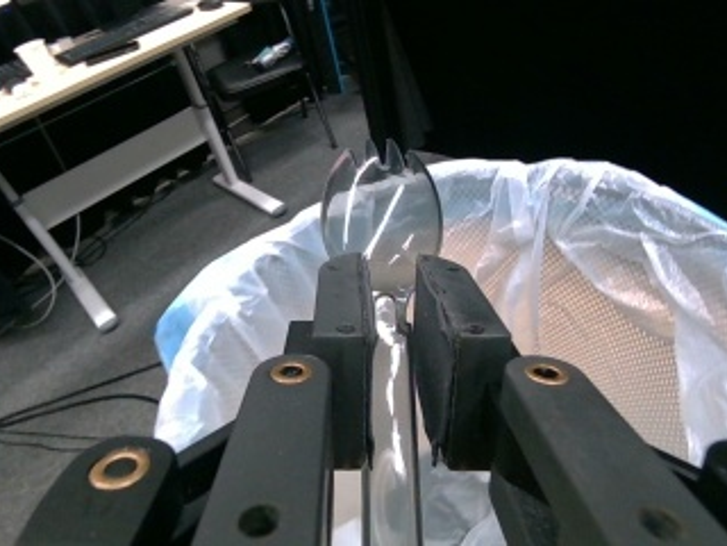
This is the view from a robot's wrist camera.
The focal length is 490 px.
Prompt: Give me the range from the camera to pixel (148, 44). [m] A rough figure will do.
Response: About 1.42 m

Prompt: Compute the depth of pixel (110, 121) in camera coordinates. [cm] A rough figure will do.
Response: About 181 cm

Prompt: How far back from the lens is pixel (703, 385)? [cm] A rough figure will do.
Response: About 21 cm

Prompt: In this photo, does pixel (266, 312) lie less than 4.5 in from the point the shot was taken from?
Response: No

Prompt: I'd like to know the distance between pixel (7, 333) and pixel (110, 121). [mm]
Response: About 859 mm

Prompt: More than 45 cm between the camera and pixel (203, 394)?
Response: No

